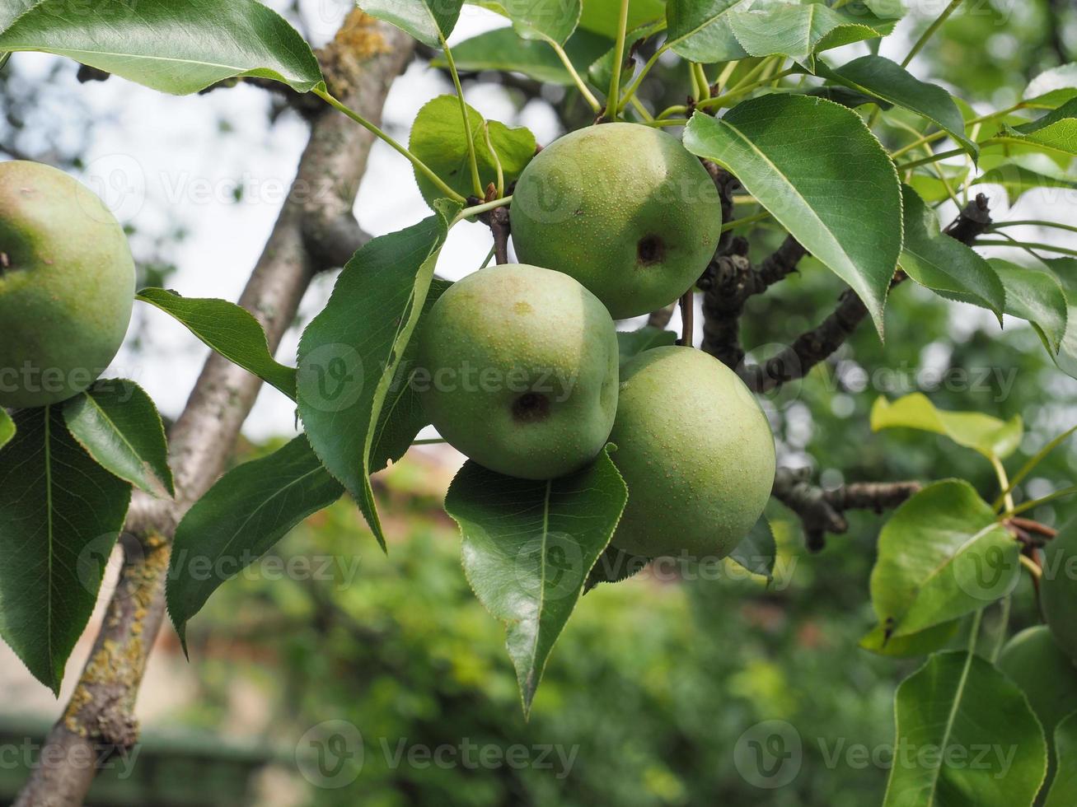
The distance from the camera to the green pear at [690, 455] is 43.6 centimeters.
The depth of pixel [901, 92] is 46.6 centimeters.
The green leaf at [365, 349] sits 42.9 centimeters from the camera.
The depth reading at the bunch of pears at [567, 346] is 41.5 centimeters.
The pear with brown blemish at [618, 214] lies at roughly 43.7 centimeters from the camera.
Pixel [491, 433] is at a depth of 42.2 centimeters.
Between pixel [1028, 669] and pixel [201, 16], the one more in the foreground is pixel [201, 16].
